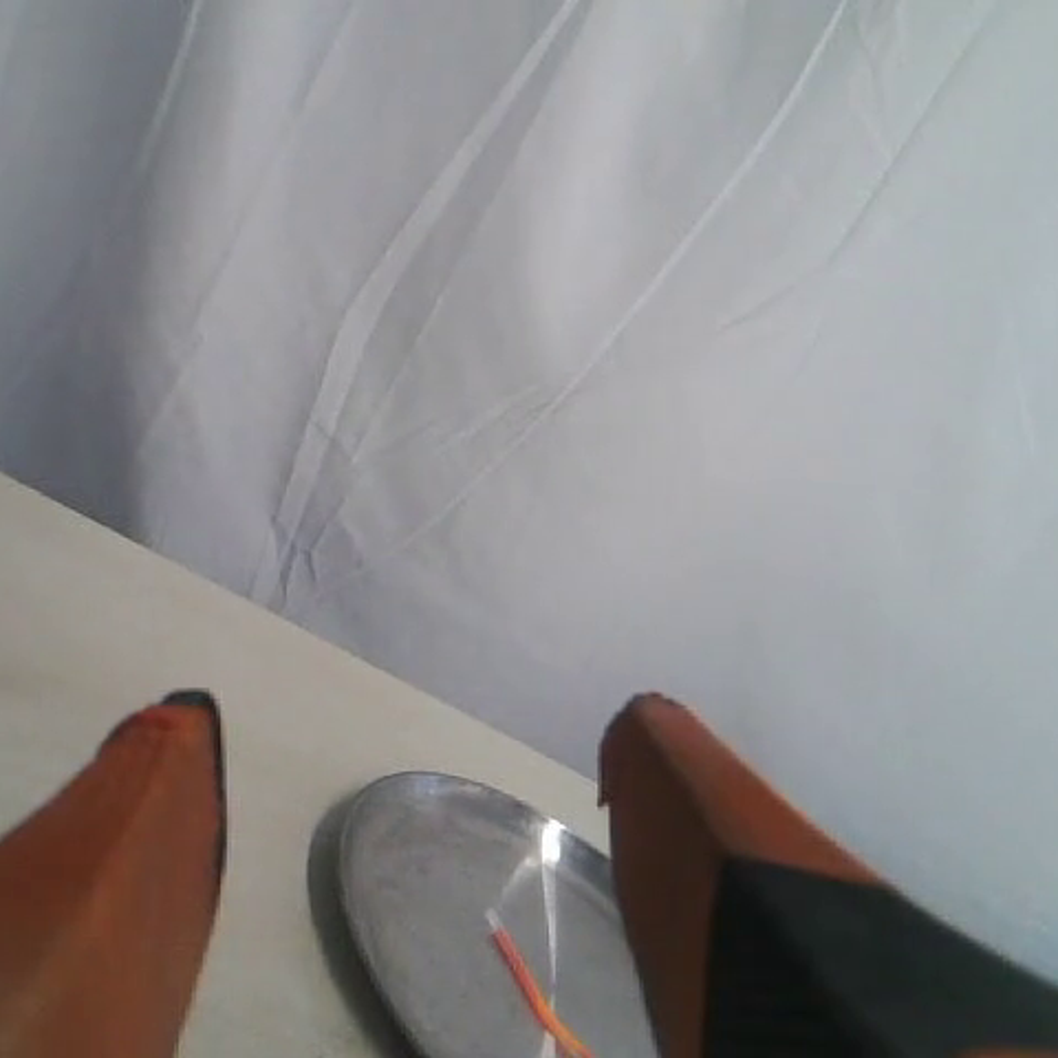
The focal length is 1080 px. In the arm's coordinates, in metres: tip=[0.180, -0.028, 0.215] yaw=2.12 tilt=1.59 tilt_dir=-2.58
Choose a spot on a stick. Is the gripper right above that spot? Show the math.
Stick: pixel (523, 984)
Spot straight below the gripper: below the picture
Error right in the picture ≈ 0.202 m
Error up in the picture ≈ 0.281 m
Picture right, in the arm's axes = (cos(yaw), sin(yaw)) = (cos(2.12), sin(2.12)) = (-0.522, 0.853)
Picture up, in the arm's axes = (-sin(yaw), cos(yaw)) = (-0.853, -0.522)
Move = error right × picture right + error up × picture up = 0.202 × (-0.522, 0.853) + 0.281 × (-0.853, -0.522) = (-0.345, 0.026) m
Target = tip + move = (0.180, -0.028) + (-0.345, 0.026) = (-0.165, -0.002) m
Length of the move = √((-0.345)² + 0.026²) = 0.346 m
Lined up (within 0.02 m)? 0.346 ≥ 0.02, so no
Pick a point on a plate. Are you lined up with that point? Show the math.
Plate: pixel (408, 884)
Spot straight below the gripper: below the picture
Error right in the picture ≈ 0.142 m
Error up in the picture ≈ 0.306 m
Picture right, in the arm's axes = (cos(yaw), sin(yaw)) = (cos(2.12), sin(2.12)) = (-0.522, 0.853)
Picture up, in the arm's axes = (-sin(yaw), cos(yaw)) = (-0.853, -0.522)
Move = error right × picture right + error up × picture up = 0.142 × (-0.522, 0.853) + 0.306 × (-0.853, -0.522) = (-0.335, -0.039) m
Target = tip + move = (0.180, -0.028) + (-0.335, -0.039) = (-0.155, -0.067) m
Length of the move = √((-0.335)² + (-0.039)²) = 0.337 m
Lined up (within 0.02 m)? 0.337 ≥ 0.02, so no
